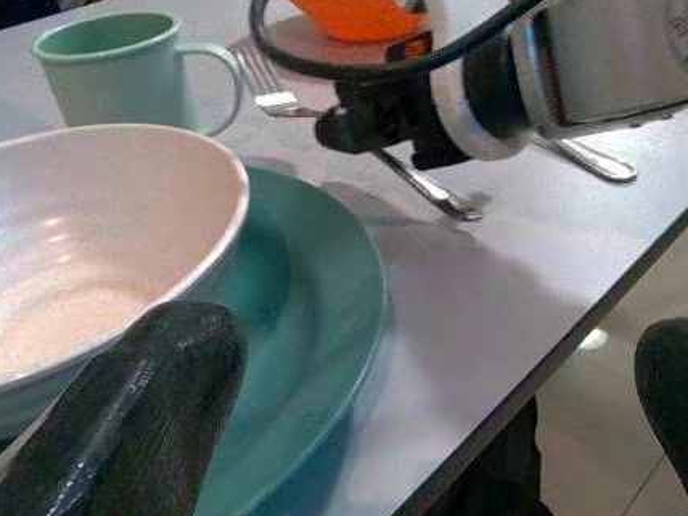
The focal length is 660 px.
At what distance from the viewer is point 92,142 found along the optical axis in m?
0.279

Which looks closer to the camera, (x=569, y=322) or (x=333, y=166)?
(x=569, y=322)

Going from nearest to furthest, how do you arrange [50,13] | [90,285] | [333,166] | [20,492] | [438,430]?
1. [20,492]
2. [438,430]
3. [90,285]
4. [333,166]
5. [50,13]

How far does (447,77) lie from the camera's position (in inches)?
9.96

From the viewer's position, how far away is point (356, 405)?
0.237 m

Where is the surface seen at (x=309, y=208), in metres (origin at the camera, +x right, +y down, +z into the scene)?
(-0.015, -0.022, 0.291)

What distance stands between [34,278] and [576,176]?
0.269m

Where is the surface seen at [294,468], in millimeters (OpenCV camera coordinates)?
(-14, 62, 192)

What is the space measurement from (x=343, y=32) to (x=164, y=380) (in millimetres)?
503

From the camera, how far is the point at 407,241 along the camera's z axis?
317 millimetres

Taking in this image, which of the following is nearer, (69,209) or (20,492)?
(20,492)

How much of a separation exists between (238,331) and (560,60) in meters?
0.192

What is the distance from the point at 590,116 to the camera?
241 mm

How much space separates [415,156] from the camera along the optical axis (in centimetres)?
29.8

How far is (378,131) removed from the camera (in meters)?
0.283

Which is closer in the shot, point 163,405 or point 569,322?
point 163,405

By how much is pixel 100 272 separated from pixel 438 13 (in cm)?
17.2

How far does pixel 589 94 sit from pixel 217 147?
0.140 metres

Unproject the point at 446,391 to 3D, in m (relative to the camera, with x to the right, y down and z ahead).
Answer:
(0.038, 0.050, 0.240)

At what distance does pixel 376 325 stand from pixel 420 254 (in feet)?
0.289

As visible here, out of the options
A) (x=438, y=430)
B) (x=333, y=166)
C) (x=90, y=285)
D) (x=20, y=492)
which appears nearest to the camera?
(x=20, y=492)

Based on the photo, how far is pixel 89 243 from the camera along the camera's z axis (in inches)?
10.94

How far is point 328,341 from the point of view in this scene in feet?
0.773
